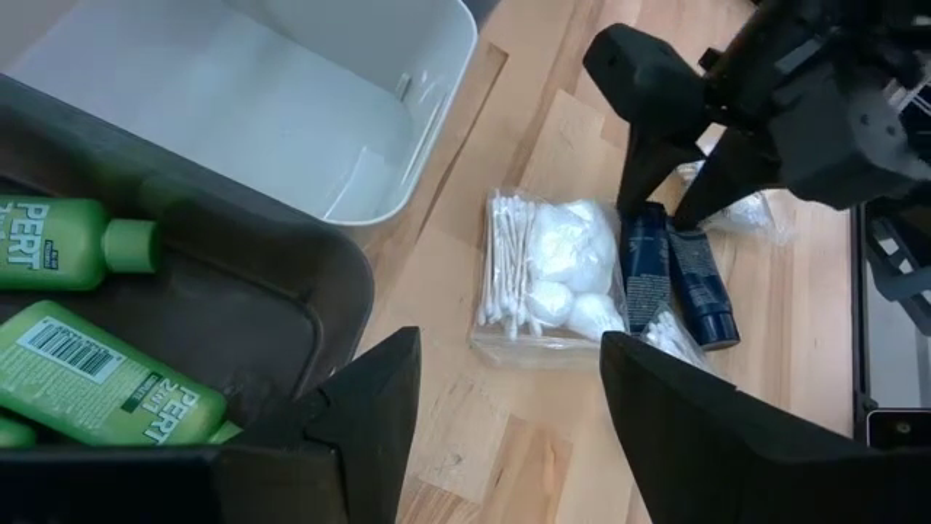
How far should you strafe to line up with the dark bin at (248, 313)? Roughly is fine. 12 centimetres left
What's the left-right separation from the fingertips to the green bottle at (63, 240)? Roughly is fine. 17 centimetres left
sideways move needed to align with the white bin at (293, 92)? Roughly is fine. 11 centimetres left
Going 30 centimetres along the direction the fingers point: short of the white bin at (293, 92) still? no
Moving forward 17 centimetres along where it's aimed, does the hand stay short of the dark bin at (248, 313)? no
